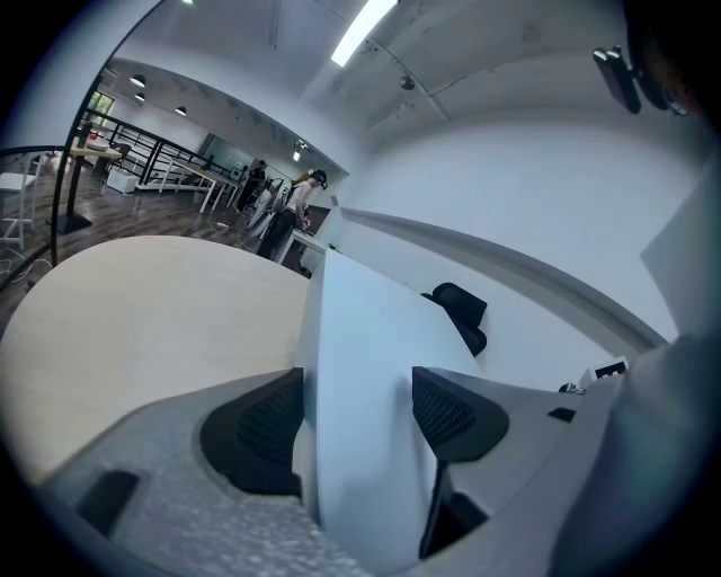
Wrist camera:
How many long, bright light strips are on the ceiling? There is one bright light strip on the ceiling.
Distance of the surface at (325, 131) from camera < 4.4 metres? Yep
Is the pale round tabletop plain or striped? Plain
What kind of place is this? It is an indoor workspace with white walls, tables and a dark floor.
depth of the spot at (361, 339) Roughly 0.1 metres
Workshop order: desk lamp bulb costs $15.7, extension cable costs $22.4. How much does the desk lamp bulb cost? It costs $15.7.
